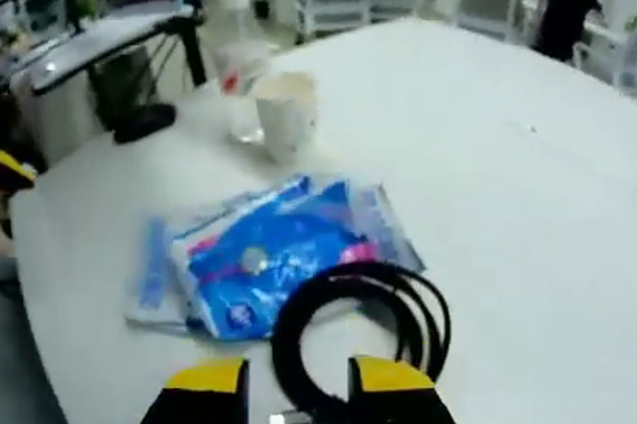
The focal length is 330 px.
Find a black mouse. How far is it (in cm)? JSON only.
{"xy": [156, 117], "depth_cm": 42.8}
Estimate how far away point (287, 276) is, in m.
0.223
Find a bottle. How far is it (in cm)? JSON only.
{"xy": [243, 55], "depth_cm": 31.1}
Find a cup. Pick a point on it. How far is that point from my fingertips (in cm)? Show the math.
Where the fingertips would meet: at (315, 345), depth ~ 12.8 cm
Cup: at (284, 95), depth ~ 29.9 cm
Ahead = object depth - fingertip depth = 29.9 - 12.8 = 17.1 cm
Right of the fingertips ~ -1.5 cm
Down from the fingertips ~ -16.3 cm
Straight-line distance = sqrt(ahead**2 + right**2 + down**2) = sqrt(17.1**2 + (-1.5)**2 + (-16.3)**2) = 23.7 cm
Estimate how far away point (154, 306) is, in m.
0.217
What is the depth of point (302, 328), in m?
0.195
